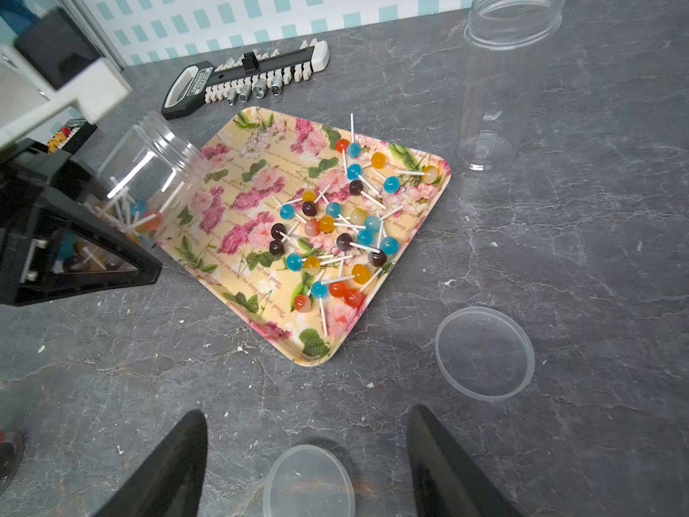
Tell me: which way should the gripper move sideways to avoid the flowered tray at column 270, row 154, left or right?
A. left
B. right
B
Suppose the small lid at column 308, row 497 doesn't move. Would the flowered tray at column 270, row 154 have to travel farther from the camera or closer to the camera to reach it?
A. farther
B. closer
B
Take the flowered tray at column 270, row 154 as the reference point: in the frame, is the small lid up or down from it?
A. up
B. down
B
